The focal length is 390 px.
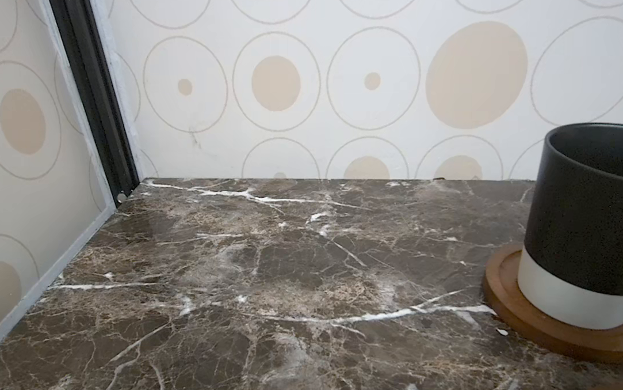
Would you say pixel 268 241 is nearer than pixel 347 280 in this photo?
No

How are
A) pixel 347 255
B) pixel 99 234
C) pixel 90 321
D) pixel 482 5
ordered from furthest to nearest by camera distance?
pixel 482 5, pixel 99 234, pixel 347 255, pixel 90 321

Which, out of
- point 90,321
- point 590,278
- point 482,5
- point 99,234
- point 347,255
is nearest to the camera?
point 590,278

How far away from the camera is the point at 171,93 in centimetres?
47.9

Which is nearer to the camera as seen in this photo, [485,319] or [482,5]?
[485,319]

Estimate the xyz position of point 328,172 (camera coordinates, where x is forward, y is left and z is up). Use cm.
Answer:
(51.1, -1.9, 2.5)

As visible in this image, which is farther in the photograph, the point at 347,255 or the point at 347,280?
the point at 347,255

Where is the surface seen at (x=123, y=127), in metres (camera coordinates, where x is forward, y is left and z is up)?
(0.487, 0.242, 0.079)

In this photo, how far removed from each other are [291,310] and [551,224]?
178 millimetres

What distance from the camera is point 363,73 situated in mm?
462

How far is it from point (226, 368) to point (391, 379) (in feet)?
0.348

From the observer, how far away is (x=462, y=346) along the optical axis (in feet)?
0.846

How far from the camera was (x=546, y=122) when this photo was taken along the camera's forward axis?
1.563 ft

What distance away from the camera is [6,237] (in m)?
0.339

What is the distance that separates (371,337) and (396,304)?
3.8 cm

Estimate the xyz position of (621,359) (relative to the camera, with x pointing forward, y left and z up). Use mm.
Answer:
(244, -190, -96)

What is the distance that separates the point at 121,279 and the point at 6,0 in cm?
27.1

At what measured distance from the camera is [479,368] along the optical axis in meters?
0.243

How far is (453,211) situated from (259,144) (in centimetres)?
24.3

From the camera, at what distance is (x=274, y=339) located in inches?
10.32

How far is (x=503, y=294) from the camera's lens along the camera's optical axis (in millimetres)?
283

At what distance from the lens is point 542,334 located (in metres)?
0.255

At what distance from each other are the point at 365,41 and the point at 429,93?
92mm
